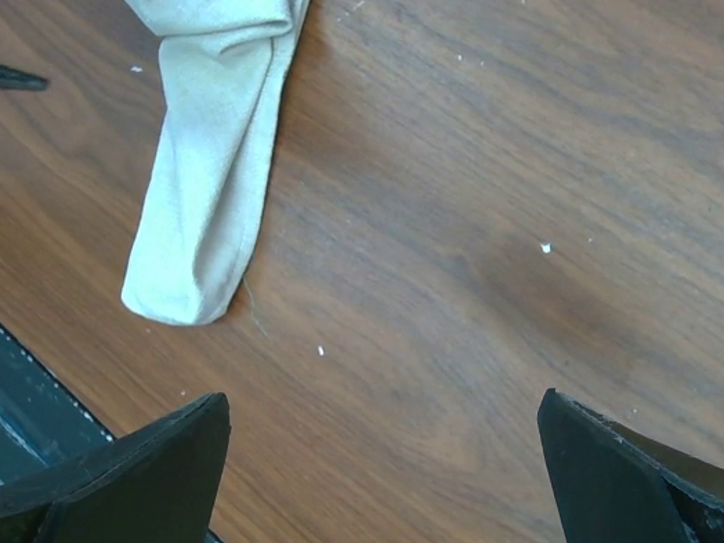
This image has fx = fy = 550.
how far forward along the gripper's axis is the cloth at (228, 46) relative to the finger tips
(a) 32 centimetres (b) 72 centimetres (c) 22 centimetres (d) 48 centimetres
c
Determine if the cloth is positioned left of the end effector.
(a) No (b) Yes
b
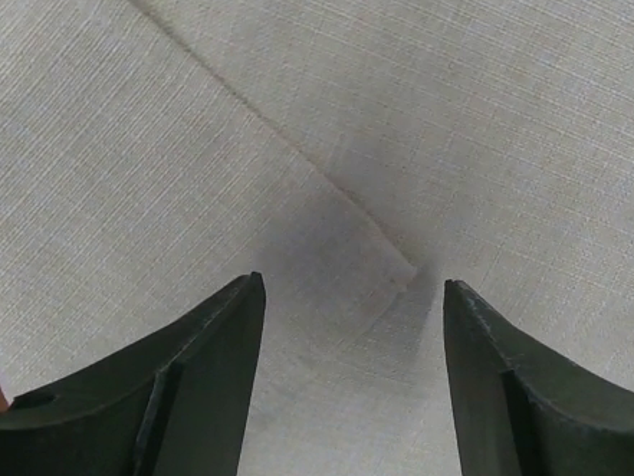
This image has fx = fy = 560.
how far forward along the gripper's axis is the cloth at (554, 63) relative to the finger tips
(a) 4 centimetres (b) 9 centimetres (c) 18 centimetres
a
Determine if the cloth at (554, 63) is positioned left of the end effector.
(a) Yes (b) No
b
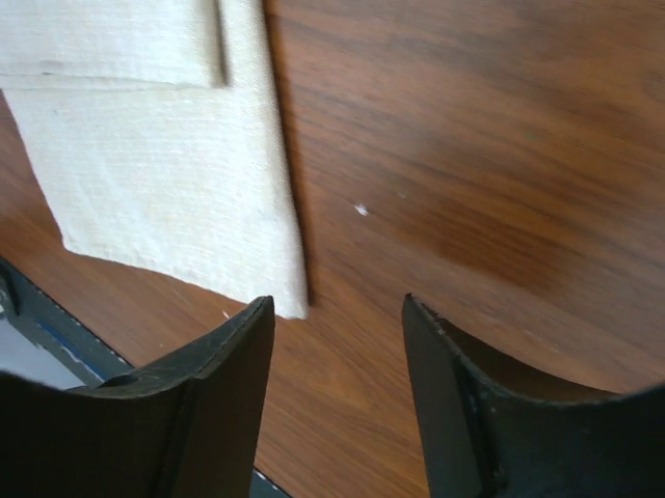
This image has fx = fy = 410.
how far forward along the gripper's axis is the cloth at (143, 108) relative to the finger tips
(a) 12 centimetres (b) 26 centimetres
a
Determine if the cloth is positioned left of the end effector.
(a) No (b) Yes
b
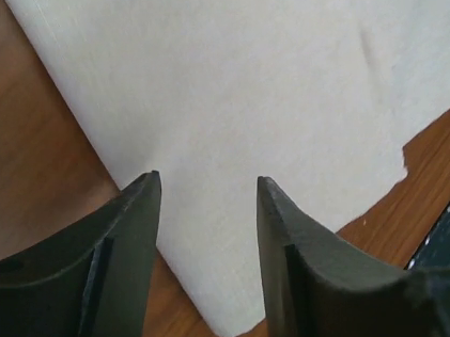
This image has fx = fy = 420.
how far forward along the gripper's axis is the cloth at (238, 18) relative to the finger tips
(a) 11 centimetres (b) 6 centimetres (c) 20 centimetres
a
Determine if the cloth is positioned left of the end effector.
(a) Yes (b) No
b
